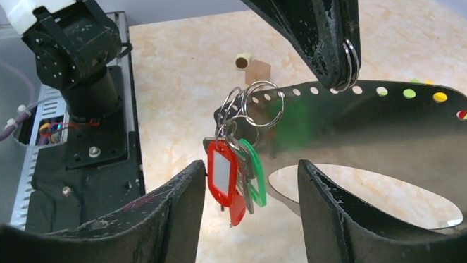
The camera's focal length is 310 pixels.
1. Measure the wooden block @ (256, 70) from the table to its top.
It stands 3.0cm high.
